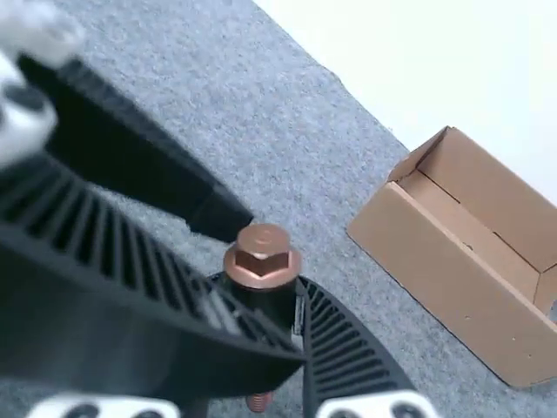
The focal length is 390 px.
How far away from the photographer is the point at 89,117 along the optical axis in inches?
3.59

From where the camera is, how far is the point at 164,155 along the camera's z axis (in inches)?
3.91

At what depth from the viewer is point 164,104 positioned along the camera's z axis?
0.36m

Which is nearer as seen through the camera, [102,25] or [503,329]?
[503,329]

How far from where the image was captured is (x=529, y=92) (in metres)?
0.41

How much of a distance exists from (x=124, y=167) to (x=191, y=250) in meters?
0.18

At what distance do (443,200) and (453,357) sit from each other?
19.7 centimetres

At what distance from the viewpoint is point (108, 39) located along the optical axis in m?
0.38

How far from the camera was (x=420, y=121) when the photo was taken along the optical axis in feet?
1.64

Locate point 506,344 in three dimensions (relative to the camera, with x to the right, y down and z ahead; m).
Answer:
(0.169, 0.104, 0.303)

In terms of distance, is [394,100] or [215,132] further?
[394,100]

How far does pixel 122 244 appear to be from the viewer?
0.07 metres

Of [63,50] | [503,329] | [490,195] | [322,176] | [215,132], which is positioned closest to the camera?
[63,50]

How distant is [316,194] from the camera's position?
0.37 meters

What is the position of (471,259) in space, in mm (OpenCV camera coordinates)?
(137, 37, 294)

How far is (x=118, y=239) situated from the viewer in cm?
6.9

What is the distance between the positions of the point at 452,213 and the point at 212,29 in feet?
1.19

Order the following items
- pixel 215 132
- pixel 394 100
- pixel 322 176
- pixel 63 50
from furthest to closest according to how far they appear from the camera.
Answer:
pixel 394 100
pixel 322 176
pixel 215 132
pixel 63 50

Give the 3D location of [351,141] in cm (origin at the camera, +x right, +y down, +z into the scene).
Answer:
(7.5, -7.9, 45.8)

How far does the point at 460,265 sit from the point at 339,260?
0.09 metres

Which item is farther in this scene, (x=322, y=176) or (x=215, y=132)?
(x=322, y=176)

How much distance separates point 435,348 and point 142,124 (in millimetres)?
293

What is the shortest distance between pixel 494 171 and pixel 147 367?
1.484ft
